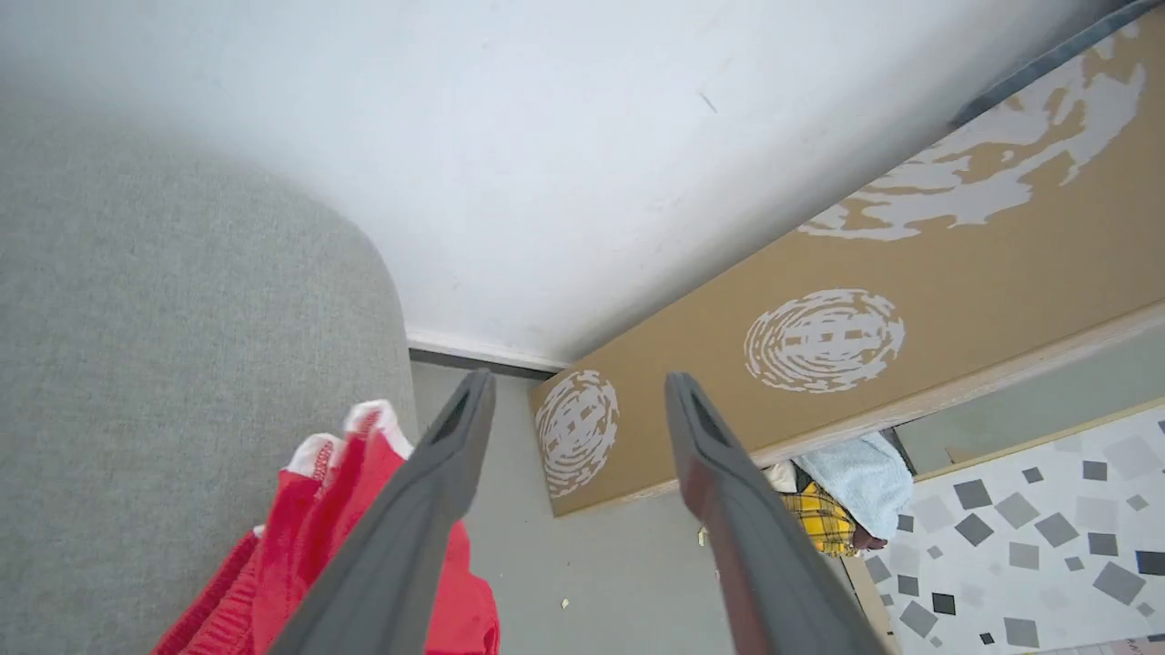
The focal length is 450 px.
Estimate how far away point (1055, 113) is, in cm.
39.8
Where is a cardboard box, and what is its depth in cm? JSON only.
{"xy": [957, 280], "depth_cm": 41.7}
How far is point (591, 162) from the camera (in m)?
0.467
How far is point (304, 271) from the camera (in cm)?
29.9
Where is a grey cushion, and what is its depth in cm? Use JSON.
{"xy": [204, 328], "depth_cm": 23.4}
